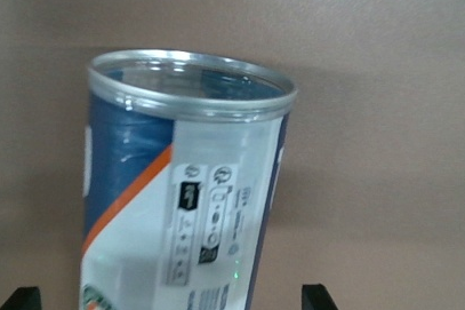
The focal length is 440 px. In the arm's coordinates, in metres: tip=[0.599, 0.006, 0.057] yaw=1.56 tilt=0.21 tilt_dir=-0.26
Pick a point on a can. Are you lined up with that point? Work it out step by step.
Can: pixel (175, 232)
Spot straight below the gripper: (172, 293)
Error right in the image ≈ 0.003 m
Error up in the image ≈ 0.031 m
Image right, in the arm's axes = (cos(yaw), sin(yaw)) = (cos(1.56), sin(1.56)) = (0.011, 1.000)
Image up, in the arm's axes = (-sin(yaw), cos(yaw)) = (-1.000, 0.011)
Move = error right × image right + error up × image up = 0.003 × (0.011, 1.000) + 0.031 × (-1.000, 0.011) = (-0.031, 0.003) m
Goal = tip + move = (0.599, 0.006) + (-0.031, 0.003) = (0.568, 0.009) m
Length of the move = √((-0.031)² + 0.003²) = 0.031 m
Lined up (within 0.02 m)? 0.031 ≥ 0.02, so no
